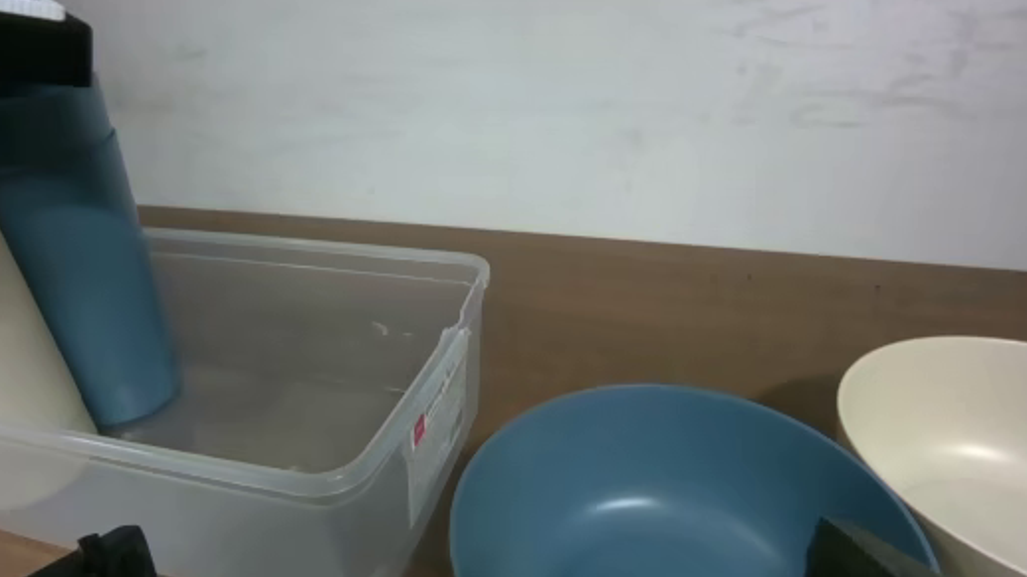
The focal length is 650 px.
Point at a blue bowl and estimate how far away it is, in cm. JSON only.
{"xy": [649, 494], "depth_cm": 31.2}
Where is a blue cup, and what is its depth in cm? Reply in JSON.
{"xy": [30, 131], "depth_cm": 30.5}
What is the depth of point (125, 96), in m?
0.707
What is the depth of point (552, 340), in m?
0.473
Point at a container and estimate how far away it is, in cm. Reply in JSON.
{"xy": [278, 492], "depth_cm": 22.4}
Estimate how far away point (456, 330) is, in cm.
28.7
